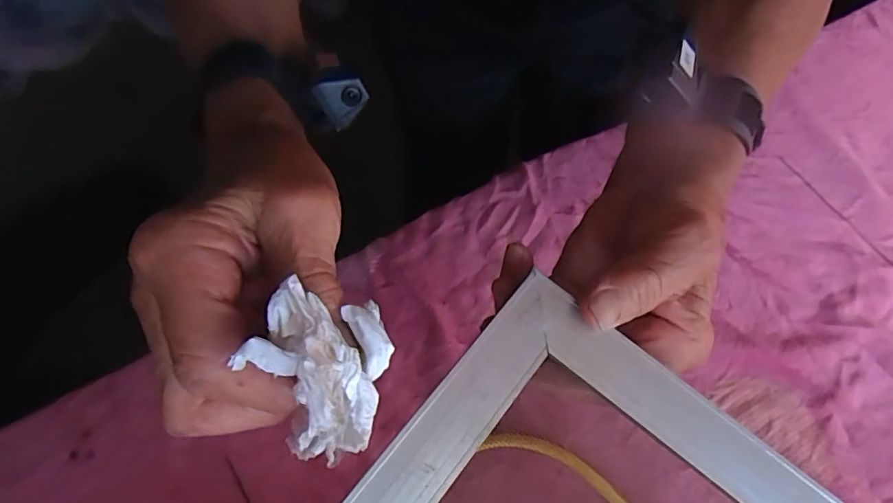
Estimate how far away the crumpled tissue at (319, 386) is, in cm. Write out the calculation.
Opposite edges: (351, 304), (298, 458)
Actual size: about 5.8 cm
Size in the image = sqrt((351 - 298)^2 + (458 - 304)^2) = 163 px
Focal length: about 520 px
Distance = focal length * actual size / size in the image = 520 * 5.8 / 163 = 18.5 cm
